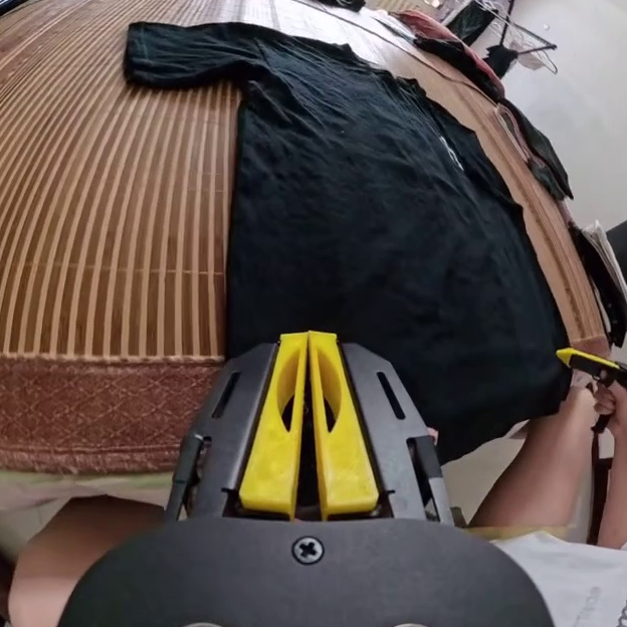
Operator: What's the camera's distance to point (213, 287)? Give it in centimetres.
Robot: It's 18.3 cm away.
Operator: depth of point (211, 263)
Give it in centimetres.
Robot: 18.9 cm from the camera.
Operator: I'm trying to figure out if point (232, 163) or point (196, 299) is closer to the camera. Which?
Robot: Point (196, 299) is the nearer one.
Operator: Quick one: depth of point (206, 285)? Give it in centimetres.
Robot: Maybe 18.1 cm.
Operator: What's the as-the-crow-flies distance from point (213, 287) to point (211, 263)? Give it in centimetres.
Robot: I'd say 1.9 cm.
